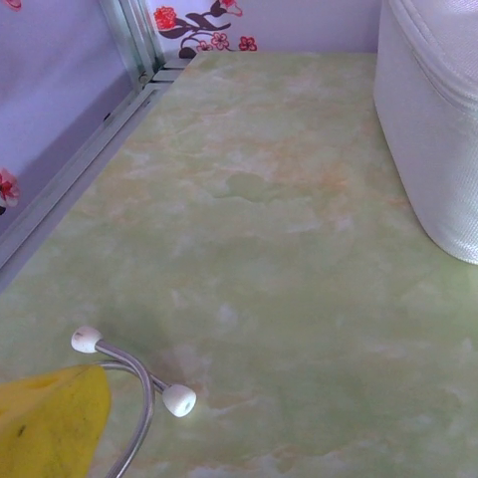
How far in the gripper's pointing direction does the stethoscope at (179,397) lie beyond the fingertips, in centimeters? 4.0 centimeters
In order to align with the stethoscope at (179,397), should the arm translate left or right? left
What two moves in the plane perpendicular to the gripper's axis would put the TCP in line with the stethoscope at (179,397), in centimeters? left by 5.1 centimeters, down by 6.5 centimeters
